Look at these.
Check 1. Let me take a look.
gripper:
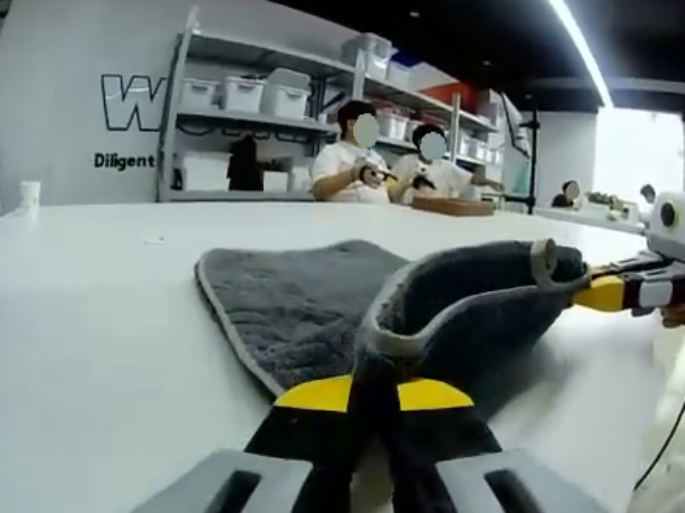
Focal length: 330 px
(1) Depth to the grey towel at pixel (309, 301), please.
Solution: Maybe 26.8 centimeters.
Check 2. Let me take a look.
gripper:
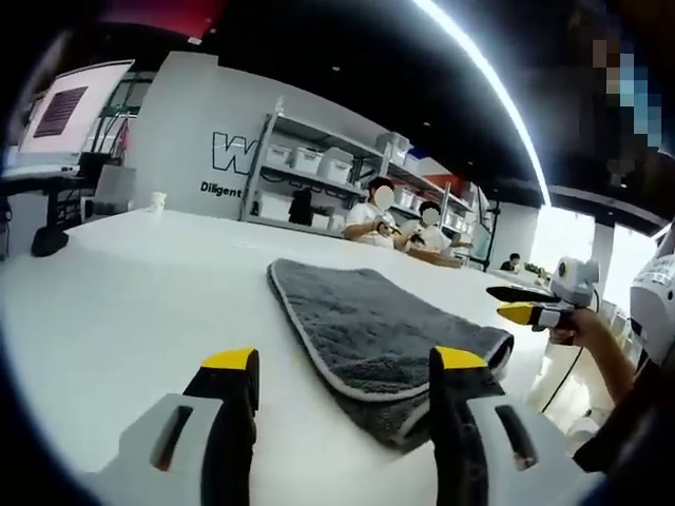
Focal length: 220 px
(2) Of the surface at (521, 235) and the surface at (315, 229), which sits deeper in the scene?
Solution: the surface at (521, 235)
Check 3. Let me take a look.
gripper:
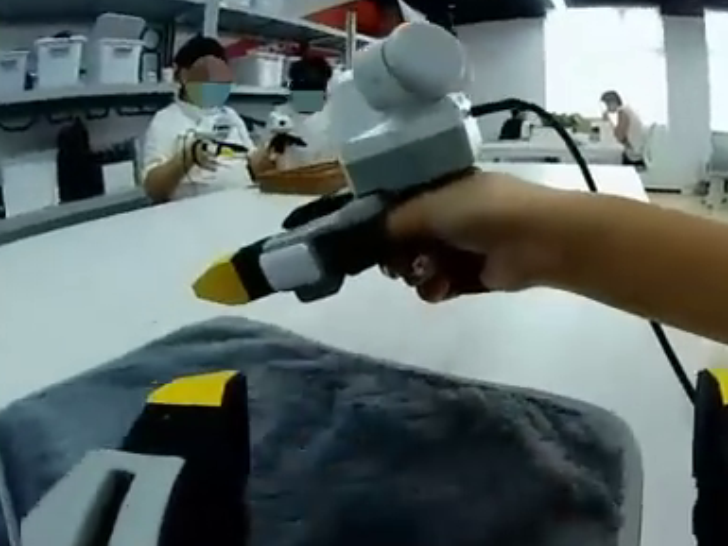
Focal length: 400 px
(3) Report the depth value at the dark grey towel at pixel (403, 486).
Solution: Looks like 15.6 centimeters.
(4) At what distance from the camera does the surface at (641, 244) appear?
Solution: I'd say 13.0 centimeters.
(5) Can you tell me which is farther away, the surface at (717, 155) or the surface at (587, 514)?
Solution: It would be the surface at (717, 155).
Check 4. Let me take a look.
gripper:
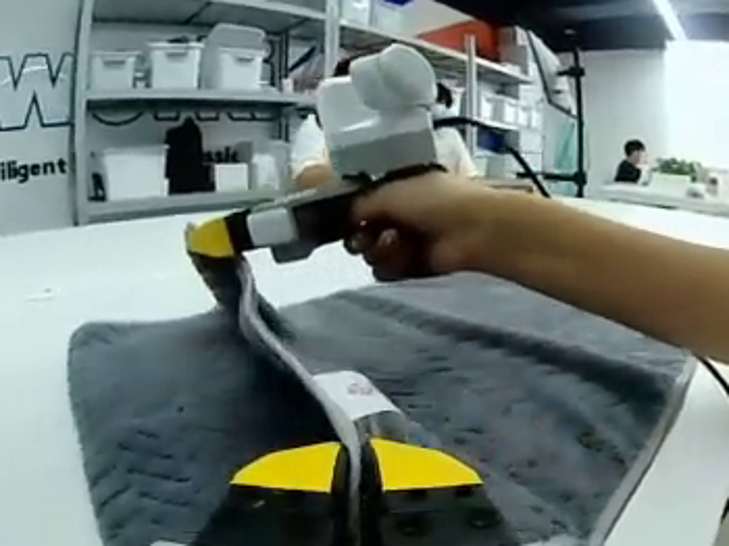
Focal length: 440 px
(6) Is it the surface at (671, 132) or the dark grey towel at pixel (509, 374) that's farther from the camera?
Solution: I'd go with the surface at (671, 132).
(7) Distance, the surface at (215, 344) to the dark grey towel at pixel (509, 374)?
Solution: Just about 20.8 centimeters.
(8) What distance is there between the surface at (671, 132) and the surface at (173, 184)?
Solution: About 544.5 centimeters.
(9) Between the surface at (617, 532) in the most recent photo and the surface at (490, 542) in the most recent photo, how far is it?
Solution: The distance is about 13.9 centimeters.
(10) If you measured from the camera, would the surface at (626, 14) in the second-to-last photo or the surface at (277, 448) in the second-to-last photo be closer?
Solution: The surface at (277, 448) in the second-to-last photo, it seems.
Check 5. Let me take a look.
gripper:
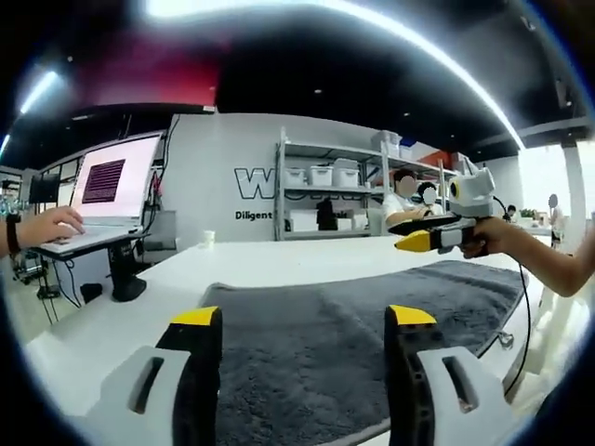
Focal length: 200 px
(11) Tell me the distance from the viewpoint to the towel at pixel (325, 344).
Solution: Estimated at 19.4 centimeters.
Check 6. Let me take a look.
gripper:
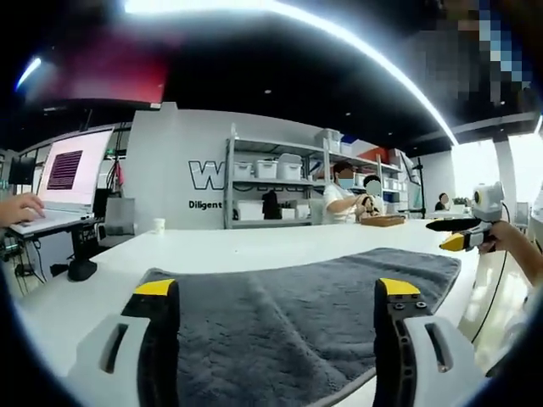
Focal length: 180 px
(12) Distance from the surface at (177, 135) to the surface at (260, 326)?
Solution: That's roughly 348.7 centimeters.
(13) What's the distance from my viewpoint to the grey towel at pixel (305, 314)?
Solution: Estimated at 21.1 centimeters.
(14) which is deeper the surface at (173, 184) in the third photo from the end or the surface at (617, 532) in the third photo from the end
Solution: Farther: the surface at (173, 184) in the third photo from the end
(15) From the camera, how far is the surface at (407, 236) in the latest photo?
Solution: About 70.5 centimeters from the camera.
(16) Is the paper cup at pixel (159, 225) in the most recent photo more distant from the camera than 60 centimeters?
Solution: yes
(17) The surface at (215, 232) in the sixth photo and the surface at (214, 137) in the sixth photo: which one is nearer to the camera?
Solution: That would be the surface at (215, 232) in the sixth photo.
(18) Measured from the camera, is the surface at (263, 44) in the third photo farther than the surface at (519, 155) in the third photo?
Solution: yes
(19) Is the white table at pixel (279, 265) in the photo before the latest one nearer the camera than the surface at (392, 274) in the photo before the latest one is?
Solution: no
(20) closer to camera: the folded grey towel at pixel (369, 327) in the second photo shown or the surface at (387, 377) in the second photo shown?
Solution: The surface at (387, 377) in the second photo shown is nearer.
